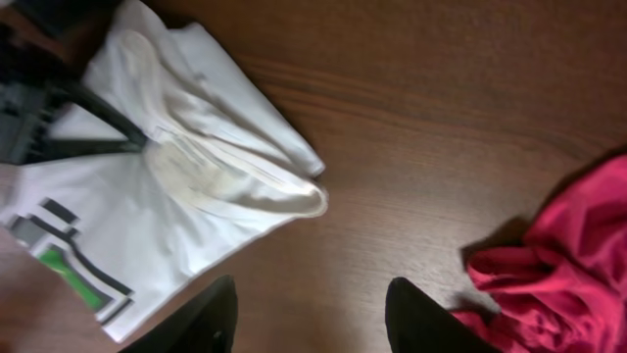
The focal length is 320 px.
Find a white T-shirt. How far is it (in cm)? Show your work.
Location: (196, 216)
Opposite edges: (56, 270), (249, 82)
Apparent size = sqrt((249 - 56)^2 + (270 - 82)^2) = 269 px
Actual size: about 21.0 cm
Distance from the camera = focal length * actual size / apparent size = 320 * 21.0 / 269 = 25.0 cm
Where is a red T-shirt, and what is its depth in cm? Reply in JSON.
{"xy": [558, 260], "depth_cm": 26.0}
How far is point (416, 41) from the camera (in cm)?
24.9
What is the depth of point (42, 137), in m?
0.200
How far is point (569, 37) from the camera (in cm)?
24.6
